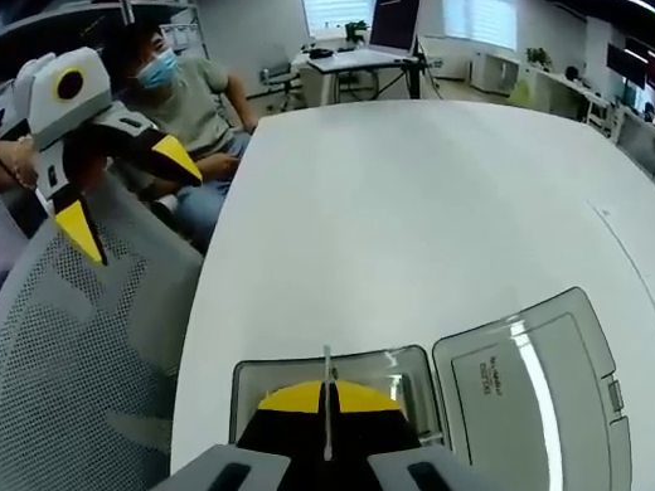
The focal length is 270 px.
What is the Euclidean distance between the point at (x=509, y=312) and the box tray at (x=273, y=379), in mm? A rough figure will do. Return JSON. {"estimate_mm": 201}
Camera distance of the point at (x=175, y=224), in mm? A rough figure will do. Return JSON. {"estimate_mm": 803}
which of the box tray at (x=273, y=379) and the point at (x=277, y=54) does the camera see from farther away
Return JSON. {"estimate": "point at (x=277, y=54)"}
Distance of the point at (x=277, y=54) relative to the point at (x=180, y=375), in mm? A rough figure will do. Return JSON. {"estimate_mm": 4411}
Given the point at (x=509, y=312) and the point at (x=374, y=144), return the one farther from the camera. Return JSON. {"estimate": "point at (x=374, y=144)"}
